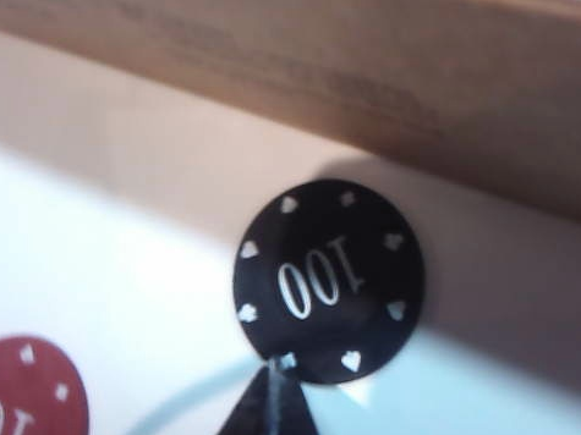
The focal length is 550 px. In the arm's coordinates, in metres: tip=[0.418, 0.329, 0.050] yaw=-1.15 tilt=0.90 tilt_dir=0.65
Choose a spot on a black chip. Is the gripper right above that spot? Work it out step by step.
Black chip: at (328, 281)
Going straight down, the gripper lands at: (295, 367)
Error right in the picture ≈ 0.007 m
Error up in the picture ≈ 0.016 m
Picture right, in the arm's axes = (cos(yaw), sin(yaw)) = (cos(-1.15), sin(-1.15)) = (0.408, -0.913)
Picture up, in the arm's axes = (-sin(yaw), cos(yaw)) = (0.913, 0.408)
Move = error right · picture right + error up · picture up = 0.007 · (0.408, -0.913) + 0.016 · (0.913, 0.408) = (0.017, 0.000) m
Goal = tip + move = (0.418, 0.329) + (0.017, 0.000) = (0.435, 0.329) m
Length of the move = √(0.017² + 0.000²) = 0.017 m
Lined up (within 0.02 m)? 0.017 < 0.02, so yes
